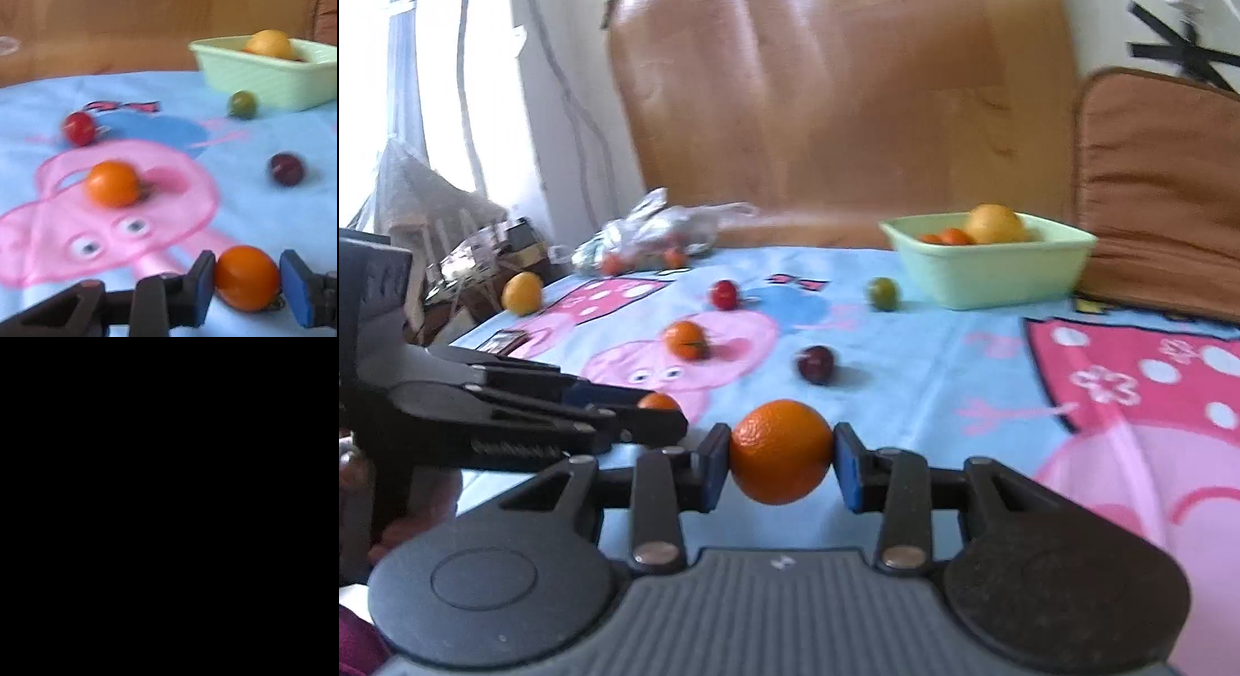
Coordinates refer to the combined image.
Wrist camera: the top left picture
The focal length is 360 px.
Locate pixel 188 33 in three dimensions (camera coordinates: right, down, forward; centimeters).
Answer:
(2.3, -20.1, 50.8)

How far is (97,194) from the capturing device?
21.5 centimetres

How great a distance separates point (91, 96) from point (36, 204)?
0.20 m

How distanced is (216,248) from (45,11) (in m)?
0.45

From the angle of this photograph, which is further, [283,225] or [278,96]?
[278,96]

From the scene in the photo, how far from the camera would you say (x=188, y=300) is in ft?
0.34

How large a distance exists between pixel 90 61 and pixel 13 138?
0.746 ft

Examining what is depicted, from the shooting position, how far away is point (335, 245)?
0.18 metres

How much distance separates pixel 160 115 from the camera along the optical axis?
340 mm

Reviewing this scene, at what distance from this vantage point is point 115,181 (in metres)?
0.21

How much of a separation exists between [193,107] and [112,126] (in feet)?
0.28

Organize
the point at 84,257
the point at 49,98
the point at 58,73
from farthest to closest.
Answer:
the point at 58,73, the point at 49,98, the point at 84,257

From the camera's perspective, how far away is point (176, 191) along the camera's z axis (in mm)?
235

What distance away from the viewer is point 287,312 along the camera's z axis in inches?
5.93

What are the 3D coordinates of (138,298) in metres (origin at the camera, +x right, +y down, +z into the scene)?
(-0.009, 0.035, 0.092)

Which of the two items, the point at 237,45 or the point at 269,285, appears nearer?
the point at 269,285

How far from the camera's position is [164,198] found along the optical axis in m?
0.23

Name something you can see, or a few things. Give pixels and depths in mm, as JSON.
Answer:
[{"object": "red tomato", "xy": [80, 129], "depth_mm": 284}, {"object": "yellow fruit", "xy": [269, 44], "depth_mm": 419}, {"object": "dark plum", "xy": [286, 170], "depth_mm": 225}, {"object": "pale green tub", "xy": [278, 78], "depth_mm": 323}, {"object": "pig-print cloth", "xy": [6, 183], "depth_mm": 250}, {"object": "small orange tomato", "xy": [247, 278], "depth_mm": 136}]
